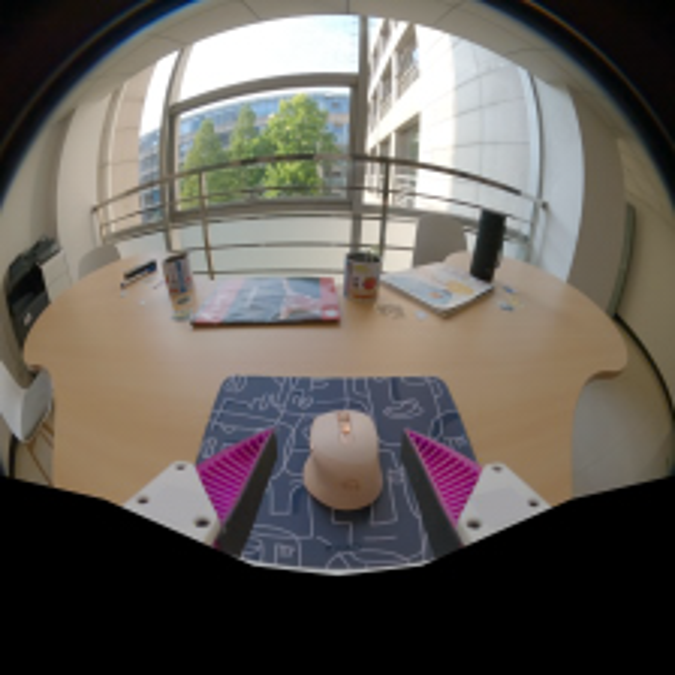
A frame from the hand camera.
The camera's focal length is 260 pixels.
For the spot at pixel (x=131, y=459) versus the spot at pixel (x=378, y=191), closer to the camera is the spot at pixel (x=131, y=459).
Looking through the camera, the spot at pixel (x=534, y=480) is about 20.4 cm away.
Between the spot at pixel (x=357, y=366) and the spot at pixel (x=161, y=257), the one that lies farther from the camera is the spot at pixel (x=161, y=257).
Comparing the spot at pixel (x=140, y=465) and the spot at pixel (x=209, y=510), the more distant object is the spot at pixel (x=140, y=465).
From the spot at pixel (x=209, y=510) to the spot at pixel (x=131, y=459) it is 26.5 cm.
